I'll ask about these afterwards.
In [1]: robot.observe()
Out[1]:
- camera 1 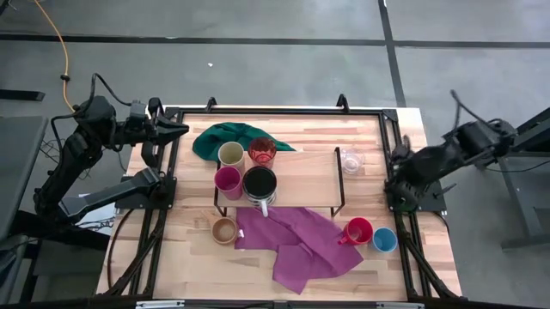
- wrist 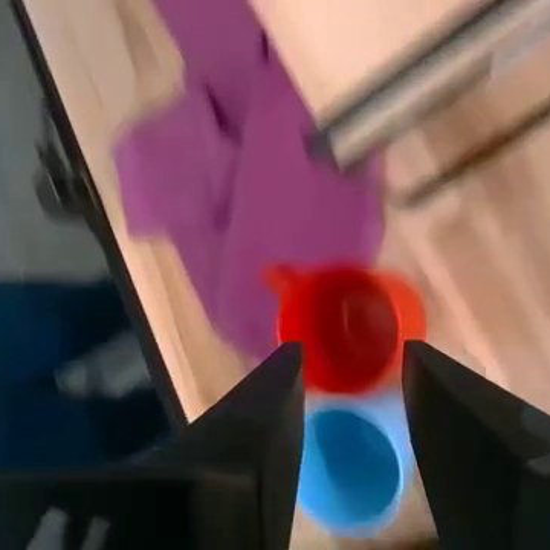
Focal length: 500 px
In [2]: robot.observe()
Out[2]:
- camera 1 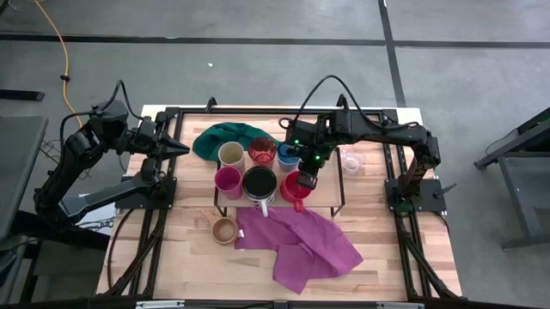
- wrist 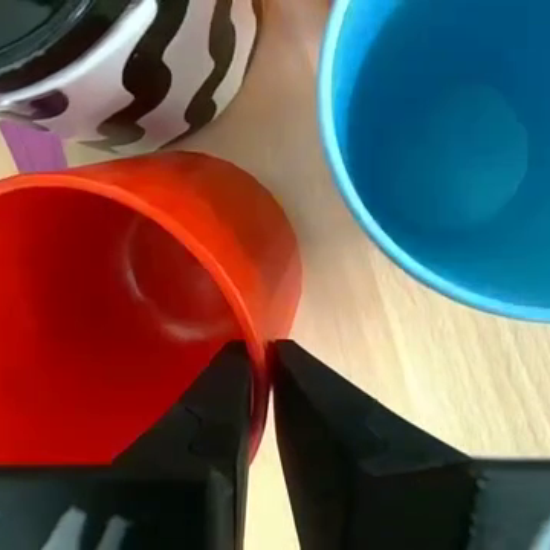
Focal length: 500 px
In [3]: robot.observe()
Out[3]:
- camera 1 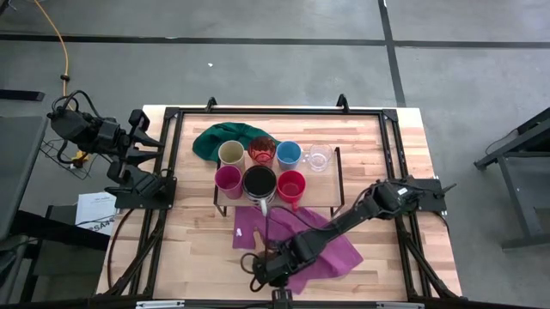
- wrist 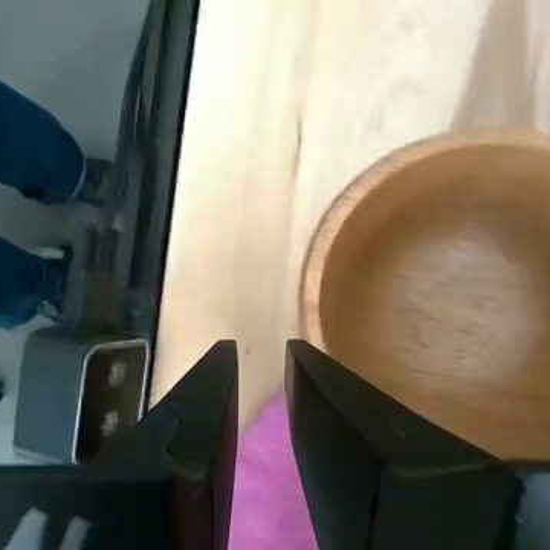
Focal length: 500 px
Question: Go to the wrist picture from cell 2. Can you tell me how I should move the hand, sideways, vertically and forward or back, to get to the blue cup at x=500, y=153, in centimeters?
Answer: 8.6 centimeters right, 3.5 centimeters up, 7.7 centimeters forward.

